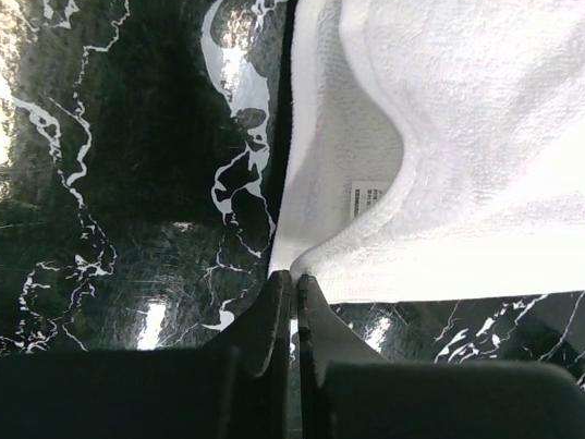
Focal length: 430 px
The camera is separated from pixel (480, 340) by 25.0 centimeters.
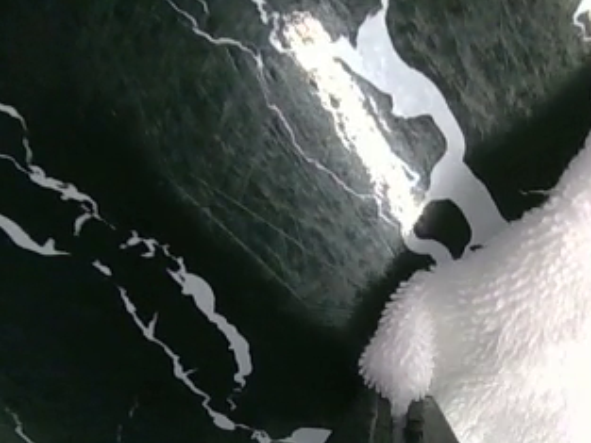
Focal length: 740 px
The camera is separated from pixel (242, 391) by 14.2 centimeters.
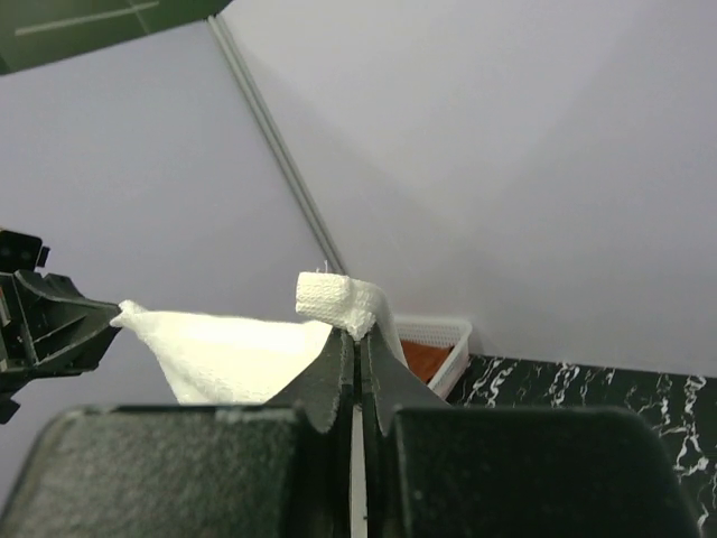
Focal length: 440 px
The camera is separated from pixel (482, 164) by 77.9 centimeters.
